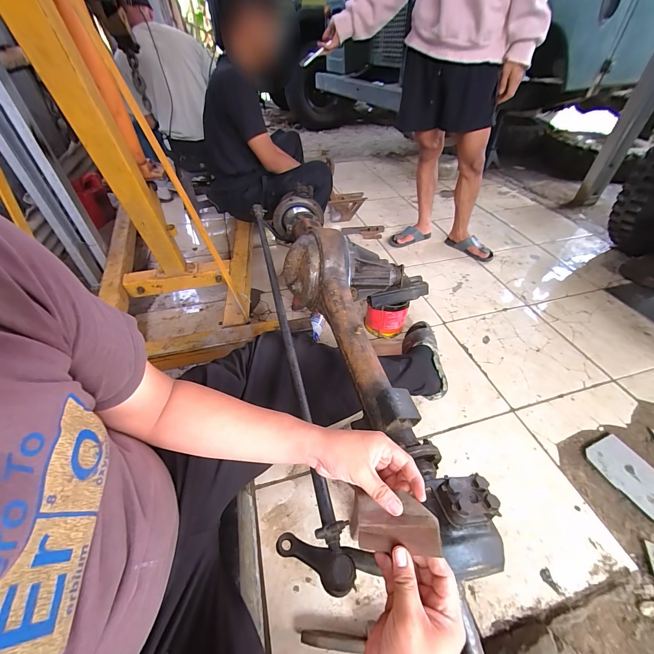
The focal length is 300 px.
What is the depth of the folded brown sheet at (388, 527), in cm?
35.9
